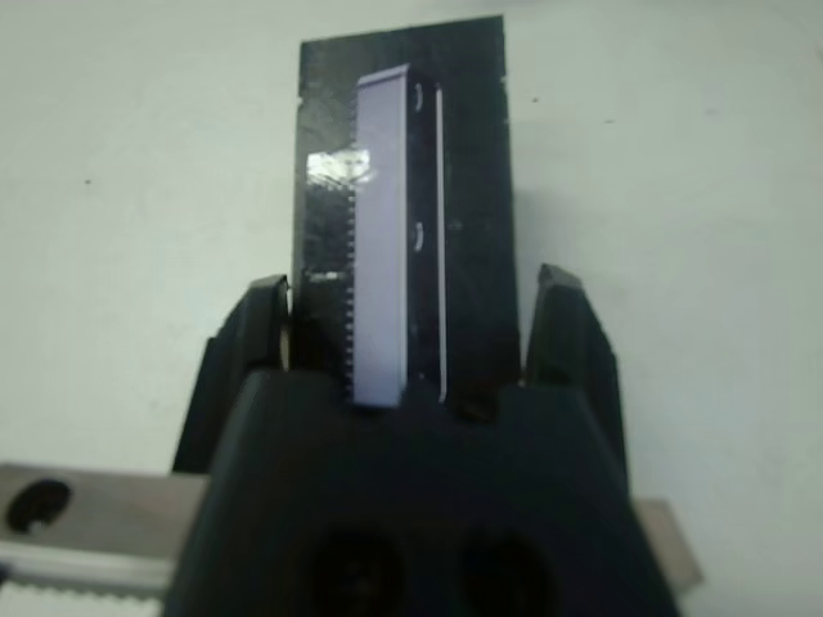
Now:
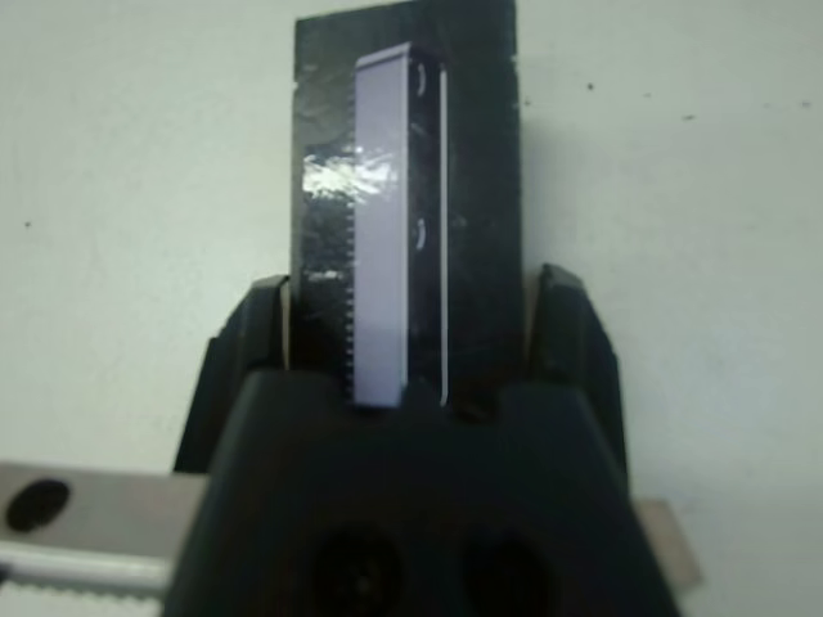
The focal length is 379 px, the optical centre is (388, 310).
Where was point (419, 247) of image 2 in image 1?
moved
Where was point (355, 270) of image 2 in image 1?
moved
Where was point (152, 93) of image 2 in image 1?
[230, 91]
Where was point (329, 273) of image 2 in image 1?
moved
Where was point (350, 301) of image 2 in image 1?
moved
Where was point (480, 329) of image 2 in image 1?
moved
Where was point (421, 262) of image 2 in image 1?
moved
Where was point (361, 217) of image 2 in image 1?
moved
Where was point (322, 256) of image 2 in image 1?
moved
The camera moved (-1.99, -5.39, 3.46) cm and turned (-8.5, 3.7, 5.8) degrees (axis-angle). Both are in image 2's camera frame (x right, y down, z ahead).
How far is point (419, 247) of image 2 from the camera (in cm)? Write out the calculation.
Match in image 1: it moved, so can't triangulate
Depth ≈ 8.7 cm
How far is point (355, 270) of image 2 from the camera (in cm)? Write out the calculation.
Match in image 1: it moved, so can't triangulate
Depth ≈ 8.9 cm
